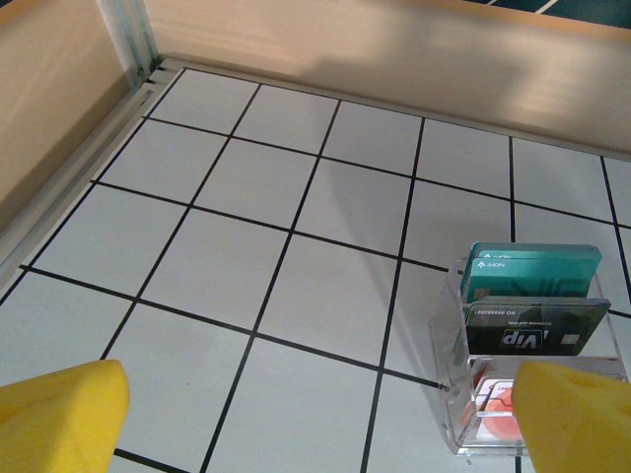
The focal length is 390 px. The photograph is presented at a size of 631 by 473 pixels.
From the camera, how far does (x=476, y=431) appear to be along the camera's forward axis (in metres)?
0.253

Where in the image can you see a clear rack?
(450, 393)

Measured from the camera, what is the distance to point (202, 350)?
0.291 meters

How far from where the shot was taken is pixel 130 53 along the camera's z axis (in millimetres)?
499

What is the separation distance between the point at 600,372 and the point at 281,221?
0.852 ft

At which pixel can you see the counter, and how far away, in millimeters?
[246,197], 374 millimeters

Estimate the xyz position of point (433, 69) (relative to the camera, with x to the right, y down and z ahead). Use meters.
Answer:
(0.137, -0.194, 0.444)

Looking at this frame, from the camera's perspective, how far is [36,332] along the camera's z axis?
29.1 cm

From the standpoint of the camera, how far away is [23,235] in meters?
0.342

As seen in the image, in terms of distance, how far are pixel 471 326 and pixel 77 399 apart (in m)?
0.236

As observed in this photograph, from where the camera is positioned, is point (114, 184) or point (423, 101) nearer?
point (114, 184)

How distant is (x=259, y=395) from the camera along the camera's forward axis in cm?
27.5

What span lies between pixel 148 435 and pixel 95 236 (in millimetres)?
178

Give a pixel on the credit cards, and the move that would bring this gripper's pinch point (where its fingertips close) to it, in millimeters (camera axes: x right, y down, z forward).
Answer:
(532, 291), offset (150, 2, 173)

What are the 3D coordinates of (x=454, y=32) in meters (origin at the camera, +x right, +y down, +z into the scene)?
(0.148, -0.218, 0.407)

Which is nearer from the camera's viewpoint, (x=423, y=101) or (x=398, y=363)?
(x=398, y=363)

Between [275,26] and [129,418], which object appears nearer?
[129,418]

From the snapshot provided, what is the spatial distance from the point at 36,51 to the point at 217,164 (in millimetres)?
211

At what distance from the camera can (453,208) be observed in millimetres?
378

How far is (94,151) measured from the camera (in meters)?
0.406
